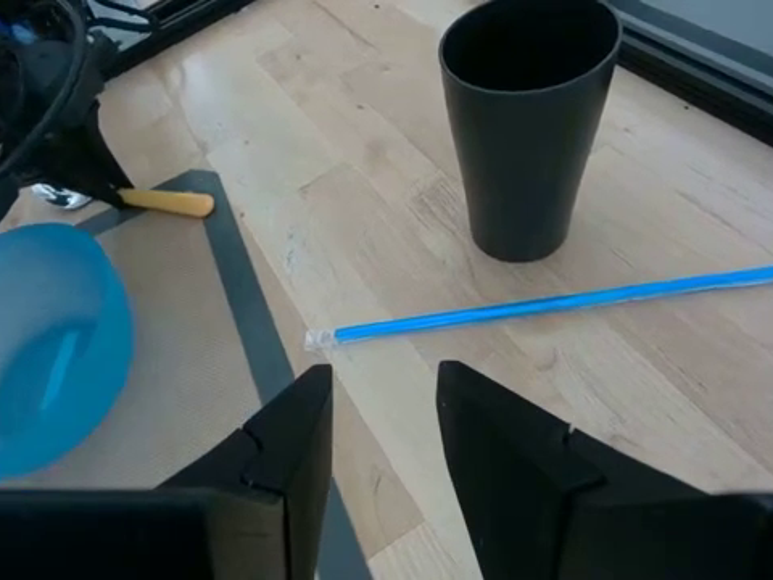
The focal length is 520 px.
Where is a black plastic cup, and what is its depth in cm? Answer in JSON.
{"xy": [529, 49], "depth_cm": 26.4}
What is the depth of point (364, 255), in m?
0.351
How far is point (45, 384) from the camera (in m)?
0.358
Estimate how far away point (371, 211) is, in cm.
37.1
